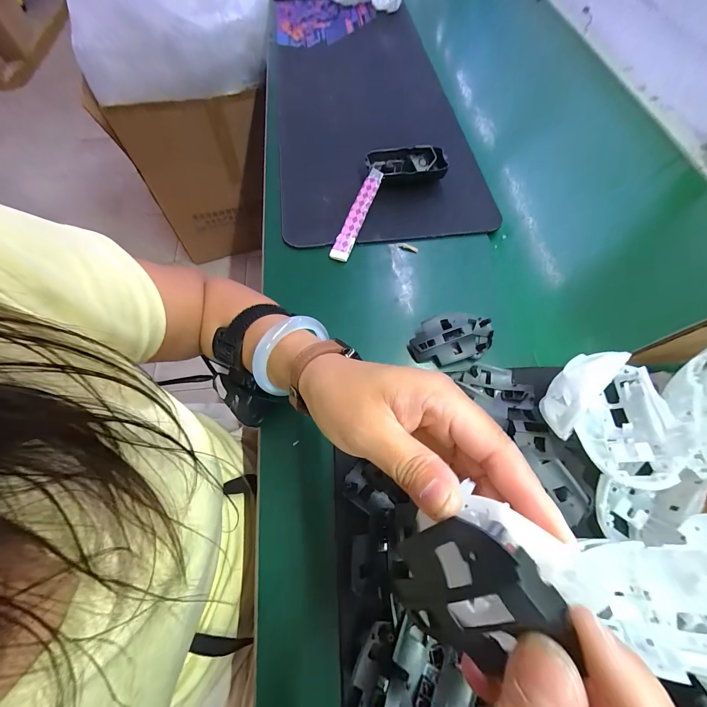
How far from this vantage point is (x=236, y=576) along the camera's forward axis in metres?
0.300

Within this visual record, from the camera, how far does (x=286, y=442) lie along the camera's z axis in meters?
0.290

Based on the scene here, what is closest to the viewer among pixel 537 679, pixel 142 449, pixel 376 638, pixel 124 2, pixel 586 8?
pixel 537 679

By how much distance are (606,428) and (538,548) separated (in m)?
0.225

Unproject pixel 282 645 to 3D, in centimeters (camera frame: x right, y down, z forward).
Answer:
(-5.4, 22.5, 23.6)

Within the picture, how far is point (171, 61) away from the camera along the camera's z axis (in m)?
0.680

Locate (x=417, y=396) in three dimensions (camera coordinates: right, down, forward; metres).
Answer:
(0.029, 0.020, 0.142)

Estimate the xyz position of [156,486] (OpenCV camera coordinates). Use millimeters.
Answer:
(-118, 79, 183)

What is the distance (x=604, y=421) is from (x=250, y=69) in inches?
35.68

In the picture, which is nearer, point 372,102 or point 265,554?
point 265,554

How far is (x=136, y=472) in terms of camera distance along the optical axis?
177mm

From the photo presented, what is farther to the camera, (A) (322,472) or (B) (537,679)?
(A) (322,472)

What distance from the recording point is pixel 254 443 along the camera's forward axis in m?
0.414

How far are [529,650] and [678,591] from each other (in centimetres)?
21.8

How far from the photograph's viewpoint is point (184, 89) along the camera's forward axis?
750mm

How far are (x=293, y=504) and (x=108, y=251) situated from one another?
0.813ft

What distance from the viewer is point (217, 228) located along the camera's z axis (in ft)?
3.974

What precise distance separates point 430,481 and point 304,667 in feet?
0.726

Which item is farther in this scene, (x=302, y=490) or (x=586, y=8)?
(x=586, y=8)

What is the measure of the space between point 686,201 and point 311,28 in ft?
2.496

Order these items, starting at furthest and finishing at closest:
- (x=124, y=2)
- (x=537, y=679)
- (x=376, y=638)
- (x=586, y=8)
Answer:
(x=586, y=8), (x=124, y=2), (x=376, y=638), (x=537, y=679)

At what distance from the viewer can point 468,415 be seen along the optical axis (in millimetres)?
131

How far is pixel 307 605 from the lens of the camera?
0.829 feet
